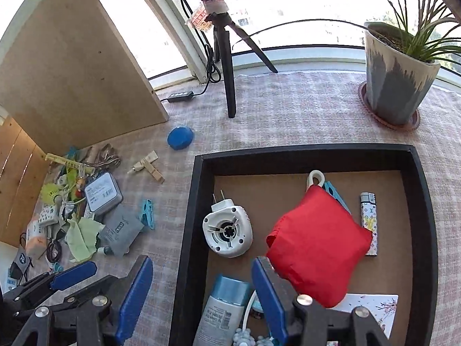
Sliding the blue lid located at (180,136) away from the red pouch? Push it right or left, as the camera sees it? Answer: left
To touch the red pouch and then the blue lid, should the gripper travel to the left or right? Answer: left
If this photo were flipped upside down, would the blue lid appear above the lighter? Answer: no
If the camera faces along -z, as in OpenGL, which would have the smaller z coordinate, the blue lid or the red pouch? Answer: the blue lid
